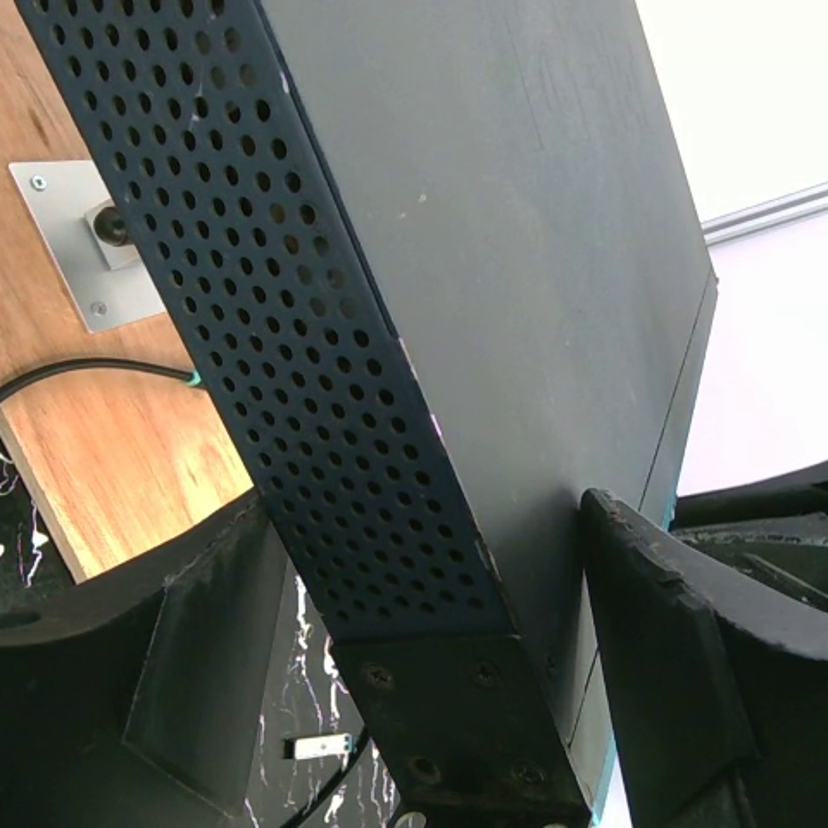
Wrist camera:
Q: My fingers vs the metal plate at x=57, y=190: how far apart, left to right in inches?
A: 8.8 inches left
Q: With 5.6 inches more along my pointing direction, would I still be short of the metal plate at x=57, y=190?
A: yes
